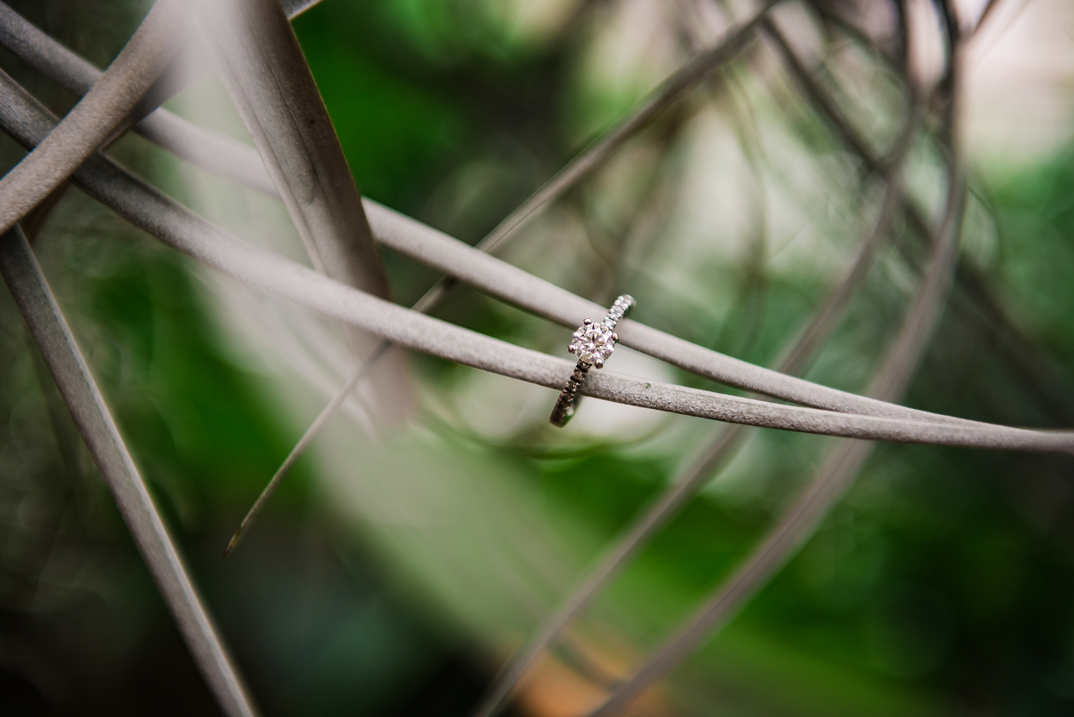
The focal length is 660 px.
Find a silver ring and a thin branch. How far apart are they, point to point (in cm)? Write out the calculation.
Silver ring: at (590, 356), depth ≈ 8.0 cm
Thin branch: at (629, 330), depth ≈ 8.6 cm
Offset across the image ≈ 0.6 cm
Depth offset = 8.6 − 8.0 = 0.6 cm
Total distance = √(offset across the image² + depth offset²) = √(0.6² + 0.6²) = 0.8 cm
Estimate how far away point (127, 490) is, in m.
0.084
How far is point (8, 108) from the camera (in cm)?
7.9
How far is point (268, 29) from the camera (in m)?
0.070
